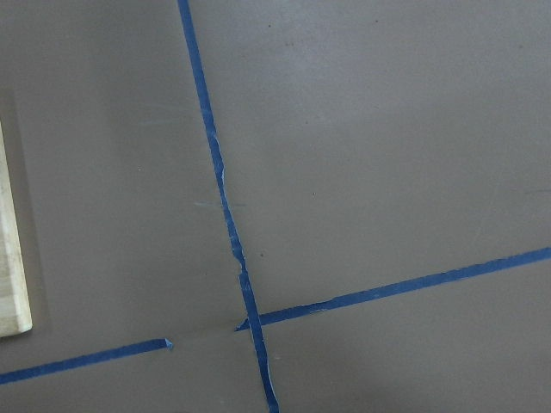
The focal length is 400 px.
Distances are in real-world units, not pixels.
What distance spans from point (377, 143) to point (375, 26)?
0.110 metres

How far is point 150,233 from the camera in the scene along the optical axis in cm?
37.7

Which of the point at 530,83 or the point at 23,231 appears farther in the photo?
the point at 23,231

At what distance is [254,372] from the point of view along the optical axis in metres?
0.365

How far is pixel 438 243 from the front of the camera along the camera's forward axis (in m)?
0.359

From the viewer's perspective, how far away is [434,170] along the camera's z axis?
36.2cm

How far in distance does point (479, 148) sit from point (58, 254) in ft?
1.336

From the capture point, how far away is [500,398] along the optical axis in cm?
35.0

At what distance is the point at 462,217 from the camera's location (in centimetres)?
35.9

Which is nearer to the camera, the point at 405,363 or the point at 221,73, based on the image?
the point at 405,363

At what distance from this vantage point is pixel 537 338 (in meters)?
0.350

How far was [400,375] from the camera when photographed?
35.6 centimetres

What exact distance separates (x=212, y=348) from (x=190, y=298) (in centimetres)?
5.0

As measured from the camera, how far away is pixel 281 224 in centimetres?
36.9

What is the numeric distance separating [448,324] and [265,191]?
0.204m

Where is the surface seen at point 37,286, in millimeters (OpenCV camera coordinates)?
(-230, 78, 382)

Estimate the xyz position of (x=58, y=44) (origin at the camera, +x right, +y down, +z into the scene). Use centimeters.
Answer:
(-21.6, -15.9, 39.2)

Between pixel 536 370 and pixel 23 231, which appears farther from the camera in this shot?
pixel 23 231

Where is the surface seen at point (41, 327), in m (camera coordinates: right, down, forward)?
(-0.225, 0.117, 0.380)

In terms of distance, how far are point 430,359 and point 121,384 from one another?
0.284m

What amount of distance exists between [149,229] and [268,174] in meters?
0.124
